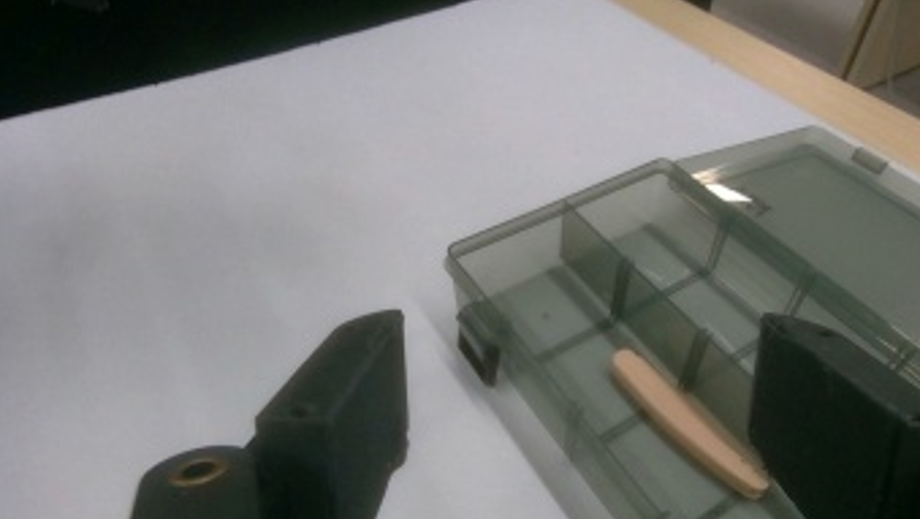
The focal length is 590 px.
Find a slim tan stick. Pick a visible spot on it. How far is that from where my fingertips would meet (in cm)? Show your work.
Where the fingertips would meet: at (571, 355), depth ≈ 11.2 cm
Slim tan stick: at (679, 419), depth ≈ 23.6 cm
Ahead = object depth - fingertip depth = 23.6 - 11.2 = 12.4 cm
Right of the fingertips ≈ 5.4 cm
Down from the fingertips ≈ 3.5 cm
Straight-line distance = sqrt(ahead^2 + right^2 + down^2) = sqrt(12.4^2 + 5.4^2 + 3.5^2) = 14.0 cm
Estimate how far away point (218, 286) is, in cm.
30.0
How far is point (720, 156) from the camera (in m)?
0.330
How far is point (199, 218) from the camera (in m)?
0.333
